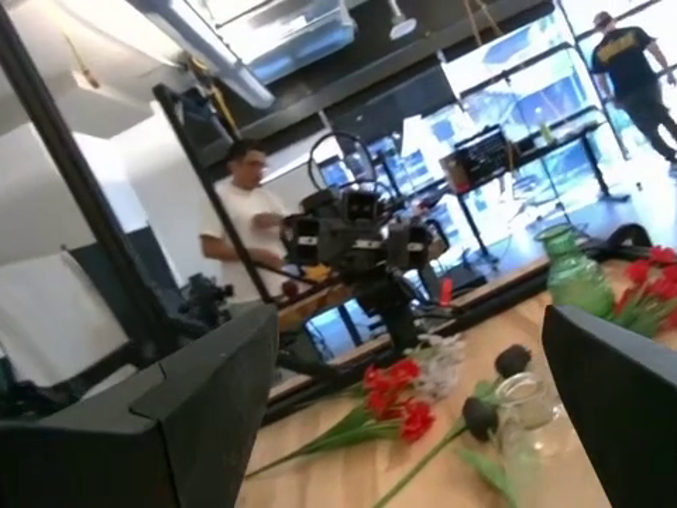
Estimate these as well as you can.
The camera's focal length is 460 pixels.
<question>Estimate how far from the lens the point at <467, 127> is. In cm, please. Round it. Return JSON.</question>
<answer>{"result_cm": 441}</answer>
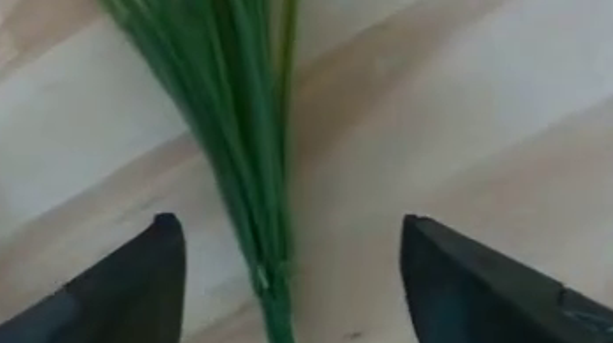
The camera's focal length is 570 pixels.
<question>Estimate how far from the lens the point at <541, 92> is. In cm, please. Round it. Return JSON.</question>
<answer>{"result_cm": 16}</answer>
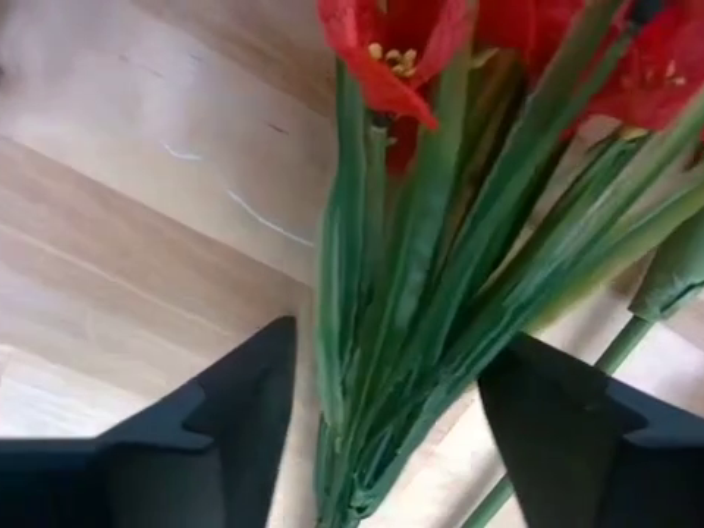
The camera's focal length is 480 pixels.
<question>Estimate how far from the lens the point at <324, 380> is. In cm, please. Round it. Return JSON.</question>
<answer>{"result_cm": 10}</answer>
